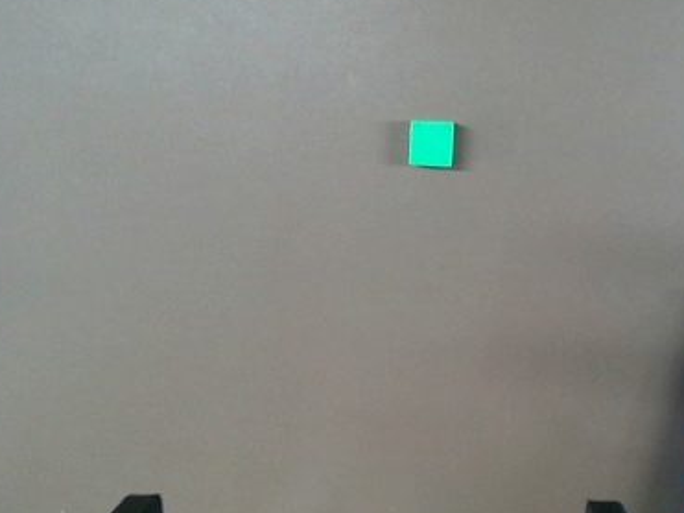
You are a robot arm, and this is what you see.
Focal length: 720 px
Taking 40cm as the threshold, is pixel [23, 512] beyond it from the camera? yes
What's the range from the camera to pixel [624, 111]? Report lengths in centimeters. 54.0
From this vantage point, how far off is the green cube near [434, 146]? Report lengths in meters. 0.553
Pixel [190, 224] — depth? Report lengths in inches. 24.4
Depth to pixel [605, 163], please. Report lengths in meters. 0.549
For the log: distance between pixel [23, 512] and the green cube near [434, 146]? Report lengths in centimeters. 51.8
